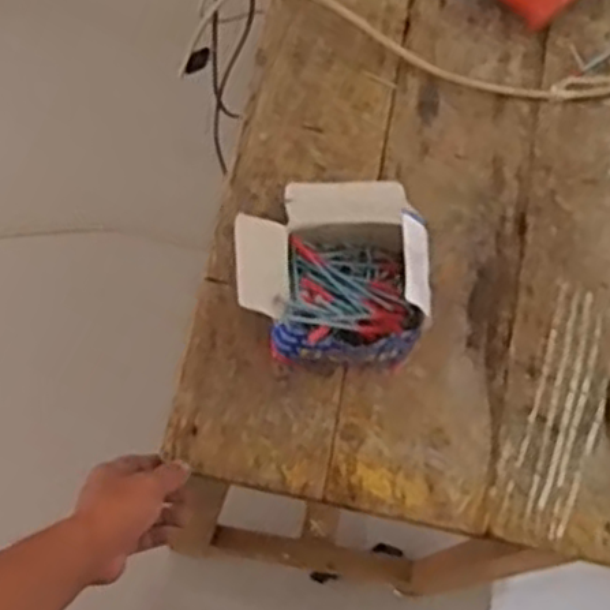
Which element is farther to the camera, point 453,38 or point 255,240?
point 453,38

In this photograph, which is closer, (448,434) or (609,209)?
(448,434)

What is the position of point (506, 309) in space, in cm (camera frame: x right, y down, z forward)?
(18.9, 0.5, 86.0)

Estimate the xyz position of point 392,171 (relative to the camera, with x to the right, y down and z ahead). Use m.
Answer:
(0.084, -0.130, 0.898)

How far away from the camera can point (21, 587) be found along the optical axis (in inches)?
21.25

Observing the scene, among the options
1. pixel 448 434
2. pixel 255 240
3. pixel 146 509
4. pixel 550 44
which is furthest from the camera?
pixel 550 44

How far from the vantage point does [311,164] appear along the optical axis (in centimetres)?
89.5

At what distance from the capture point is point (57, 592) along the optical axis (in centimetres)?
56.7

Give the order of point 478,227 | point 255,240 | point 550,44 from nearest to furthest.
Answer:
point 255,240
point 478,227
point 550,44

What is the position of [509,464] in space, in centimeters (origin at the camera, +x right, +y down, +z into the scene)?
(18.3, 14.4, 80.3)

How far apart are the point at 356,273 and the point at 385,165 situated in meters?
0.151

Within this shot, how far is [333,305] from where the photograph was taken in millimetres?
752

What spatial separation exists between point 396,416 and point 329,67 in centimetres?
37.1

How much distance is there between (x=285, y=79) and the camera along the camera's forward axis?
3.037 ft

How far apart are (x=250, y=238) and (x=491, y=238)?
10.83 inches

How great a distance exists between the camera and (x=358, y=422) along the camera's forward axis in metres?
0.795

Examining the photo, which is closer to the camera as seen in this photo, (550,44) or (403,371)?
(403,371)

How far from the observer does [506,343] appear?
0.848m

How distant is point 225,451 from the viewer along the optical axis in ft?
2.512

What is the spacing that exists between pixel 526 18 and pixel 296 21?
233 millimetres

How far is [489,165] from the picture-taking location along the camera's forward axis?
916 millimetres

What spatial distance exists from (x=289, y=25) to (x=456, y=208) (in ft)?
0.855

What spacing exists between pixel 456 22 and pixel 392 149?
0.561 ft
